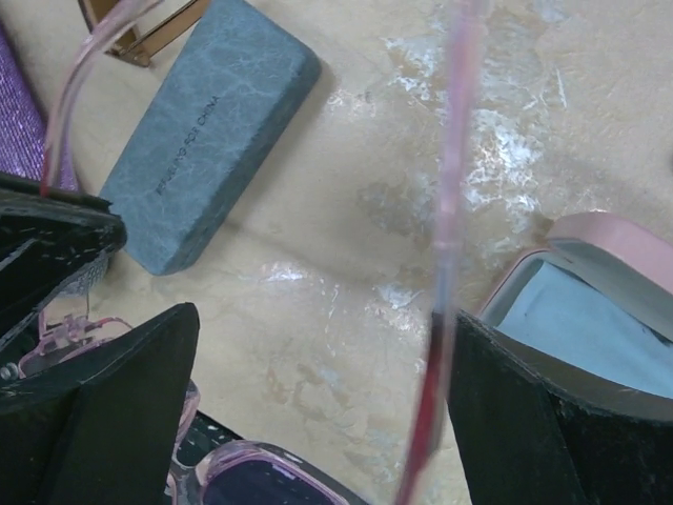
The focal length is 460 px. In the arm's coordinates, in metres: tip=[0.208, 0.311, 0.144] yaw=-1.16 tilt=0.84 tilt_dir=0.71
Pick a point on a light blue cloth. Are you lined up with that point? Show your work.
Light blue cloth: at (563, 320)
Going straight down, the gripper lands at: (380, 297)
Offset right in the image: about 0.098 m
Offset up in the image: about -0.008 m
Image right, in the arm's axes = (cos(yaw), sin(yaw)) = (cos(-1.16), sin(-1.16)) = (0.399, -0.917)
Image up, in the arm's axes = (-sin(yaw), cos(yaw)) = (0.917, 0.399)
Move = offset right * image right + offset up * image up = 0.098 * (0.399, -0.917) + (-0.008) * (0.917, 0.399) = (0.032, -0.093) m
Target = tip + move = (0.208, 0.311) + (0.032, -0.093) = (0.240, 0.218) m
Distance to move = sqrt(0.032^2 + (-0.093)^2) = 0.098 m
Lined up (within 0.02 m)? 0.098 >= 0.02, so no
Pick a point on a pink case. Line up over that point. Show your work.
Pink case: at (659, 284)
Going straight down, the gripper lands at: (380, 297)
Offset right in the image: about 0.113 m
Offset up in the image: about 0.017 m
Image right, in the arm's axes = (cos(yaw), sin(yaw)) = (cos(-1.16), sin(-1.16)) = (0.399, -0.917)
Image up, in the arm's axes = (-sin(yaw), cos(yaw)) = (0.917, 0.399)
Move = offset right * image right + offset up * image up = 0.113 * (0.399, -0.917) + 0.017 * (0.917, 0.399) = (0.061, -0.097) m
Target = tip + move = (0.208, 0.311) + (0.061, -0.097) = (0.269, 0.214) m
Distance to move = sqrt(0.061^2 + (-0.097)^2) = 0.115 m
Already lined up (within 0.02 m)? 0.115 >= 0.02, so no
